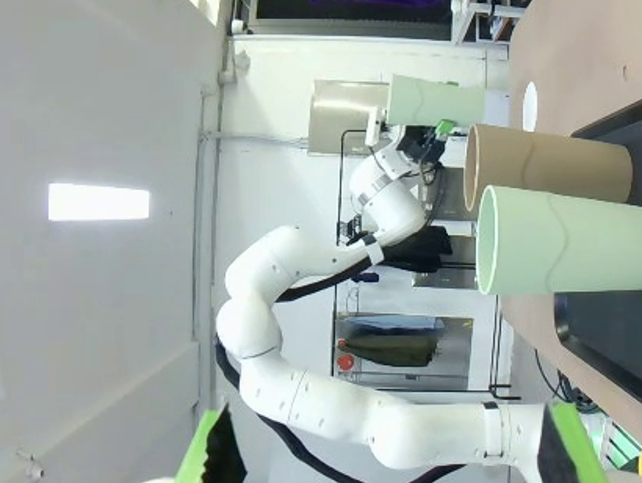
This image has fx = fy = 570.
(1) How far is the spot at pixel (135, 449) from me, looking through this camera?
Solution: 325cm
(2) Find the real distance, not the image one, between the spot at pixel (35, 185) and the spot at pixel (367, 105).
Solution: 280cm
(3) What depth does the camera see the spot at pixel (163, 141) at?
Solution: 372cm
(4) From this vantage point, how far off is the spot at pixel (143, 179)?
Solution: 346cm
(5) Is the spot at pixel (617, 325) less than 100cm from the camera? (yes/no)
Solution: yes
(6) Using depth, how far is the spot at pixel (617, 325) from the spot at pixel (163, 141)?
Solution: 358cm
